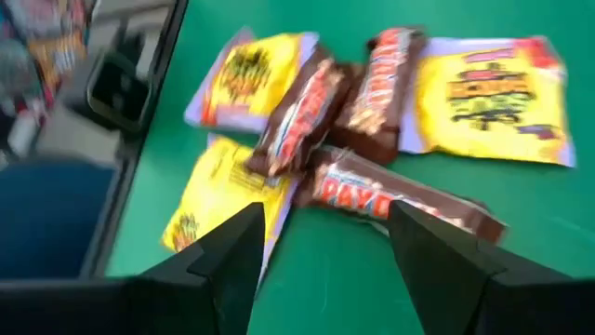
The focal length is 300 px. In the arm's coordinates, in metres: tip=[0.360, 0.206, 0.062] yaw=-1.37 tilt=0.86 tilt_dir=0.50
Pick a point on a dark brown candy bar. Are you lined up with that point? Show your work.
Dark brown candy bar: pixel (350, 184)
Where the gripper would land if lowered straight down: (353, 248)
Gap right in the image ~ 0.005 m
Gap up in the image ~ 0.024 m
Image right, in the arm's axes = (cos(yaw), sin(yaw)) = (cos(-1.37), sin(-1.37)) = (0.199, -0.980)
Image up, in the arm's axes = (-sin(yaw), cos(yaw)) = (0.980, 0.199)
Move = gap right * image right + gap up * image up = 0.005 * (0.199, -0.980) + 0.024 * (0.980, 0.199) = (0.025, 0.000) m
New position = tip + move = (0.360, 0.206) + (0.025, 0.000) = (0.385, 0.206) m
Length of the move = sqrt(0.025**2 + 0.000**2) = 0.025 m
Lined up (within 0.02 m)? 0.025 >= 0.02, so no
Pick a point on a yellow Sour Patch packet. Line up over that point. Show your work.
Yellow Sour Patch packet: pixel (490, 91)
Where the gripper would land if lowered straight down: (353, 248)
Gap right in the image ~ 0.082 m
Gap up in the image ~ 0.077 m
Image right, in the arm's axes = (cos(yaw), sin(yaw)) = (cos(-1.37), sin(-1.37)) = (0.199, -0.980)
Image up, in the arm's axes = (-sin(yaw), cos(yaw)) = (0.980, 0.199)
Move = gap right * image right + gap up * image up = 0.082 * (0.199, -0.980) + 0.077 * (0.980, 0.199) = (0.092, -0.065) m
New position = tip + move = (0.360, 0.206) + (0.092, -0.065) = (0.452, 0.141) m
Length of the move = sqrt(0.092**2 + (-0.065)**2) = 0.113 m
Already lined up (within 0.02 m)? 0.113 >= 0.02, so no
